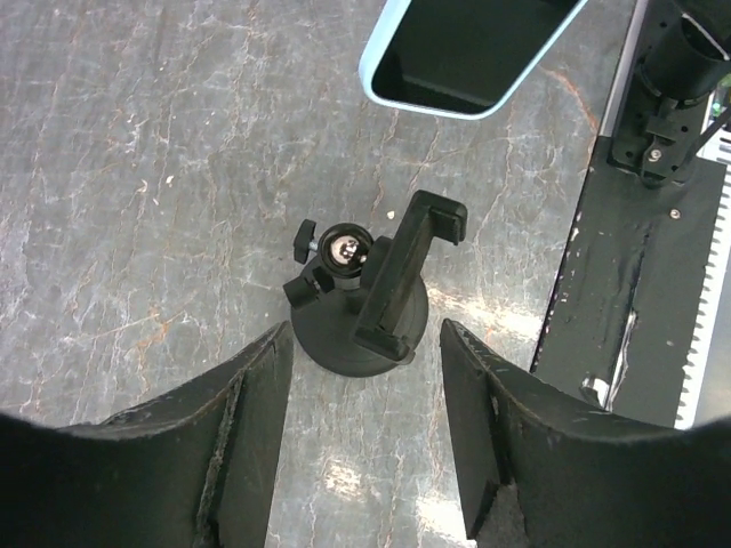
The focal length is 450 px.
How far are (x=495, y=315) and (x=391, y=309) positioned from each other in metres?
0.206

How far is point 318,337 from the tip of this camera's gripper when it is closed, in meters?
0.216

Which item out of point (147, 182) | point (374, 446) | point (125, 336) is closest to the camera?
point (374, 446)

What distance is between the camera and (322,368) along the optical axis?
14.33 inches

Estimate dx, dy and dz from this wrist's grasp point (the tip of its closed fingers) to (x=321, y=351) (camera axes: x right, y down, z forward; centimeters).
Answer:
(-3.9, 4.2, 20.9)

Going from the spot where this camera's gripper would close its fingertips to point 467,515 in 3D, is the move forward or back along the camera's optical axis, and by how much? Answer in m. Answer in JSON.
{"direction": "back", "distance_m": 0.039}

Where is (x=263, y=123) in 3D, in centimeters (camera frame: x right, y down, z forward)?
(-10.1, -14.0, 41.3)

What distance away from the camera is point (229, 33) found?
0.435 m

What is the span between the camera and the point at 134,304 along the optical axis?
379mm

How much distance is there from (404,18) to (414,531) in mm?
337

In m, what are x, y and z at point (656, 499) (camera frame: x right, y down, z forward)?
(0.028, 0.022, 0.043)

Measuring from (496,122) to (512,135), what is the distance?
19 mm

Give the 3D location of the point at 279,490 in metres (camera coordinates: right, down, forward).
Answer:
(-0.072, 0.166, 0.345)

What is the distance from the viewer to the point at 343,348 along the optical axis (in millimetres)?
355

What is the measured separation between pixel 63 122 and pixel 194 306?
0.226 metres

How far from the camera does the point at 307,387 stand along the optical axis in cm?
36.1

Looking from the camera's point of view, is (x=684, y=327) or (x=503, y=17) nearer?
(x=503, y=17)

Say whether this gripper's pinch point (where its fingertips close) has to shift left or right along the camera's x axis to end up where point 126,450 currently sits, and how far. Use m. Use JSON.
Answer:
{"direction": "left", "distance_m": 0.025}

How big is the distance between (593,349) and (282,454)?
26.2cm

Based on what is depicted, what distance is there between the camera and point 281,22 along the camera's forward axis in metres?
0.436

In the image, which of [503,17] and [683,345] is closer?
[503,17]

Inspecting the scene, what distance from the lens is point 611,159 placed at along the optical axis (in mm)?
390

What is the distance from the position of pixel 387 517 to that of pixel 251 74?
40.6cm

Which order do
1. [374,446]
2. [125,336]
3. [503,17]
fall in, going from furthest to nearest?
1. [125,336]
2. [374,446]
3. [503,17]

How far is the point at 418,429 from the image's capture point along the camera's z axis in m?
0.352

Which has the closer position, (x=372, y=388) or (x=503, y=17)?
(x=503, y=17)

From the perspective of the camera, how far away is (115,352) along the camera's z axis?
37.1cm
